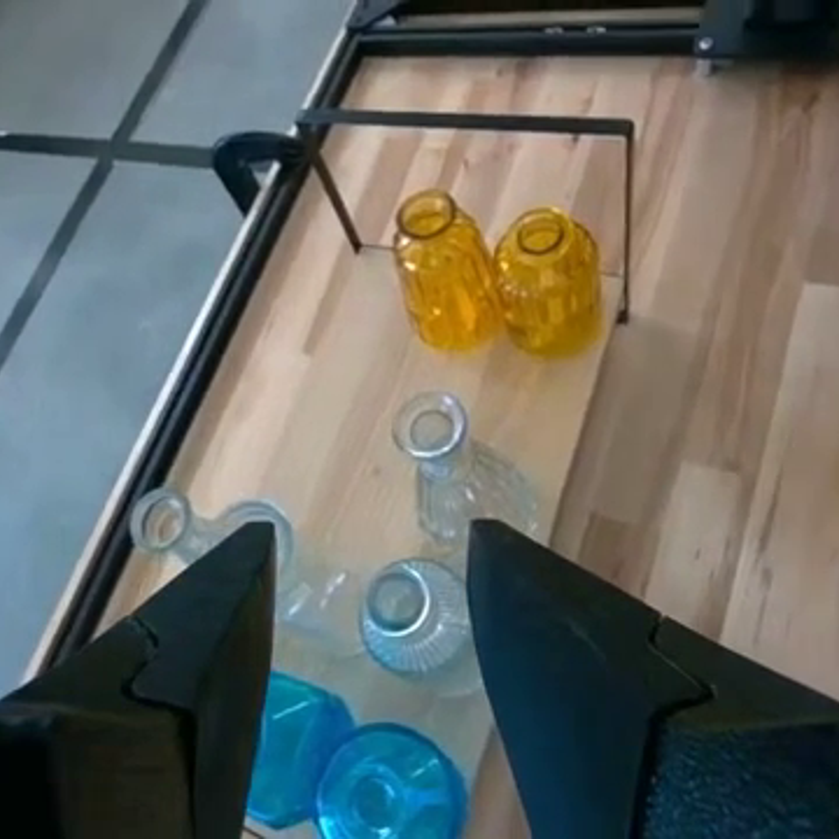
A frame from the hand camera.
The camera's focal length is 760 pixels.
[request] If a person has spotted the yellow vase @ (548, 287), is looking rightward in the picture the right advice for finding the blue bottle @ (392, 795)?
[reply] no
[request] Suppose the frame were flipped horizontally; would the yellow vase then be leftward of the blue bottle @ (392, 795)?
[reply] yes
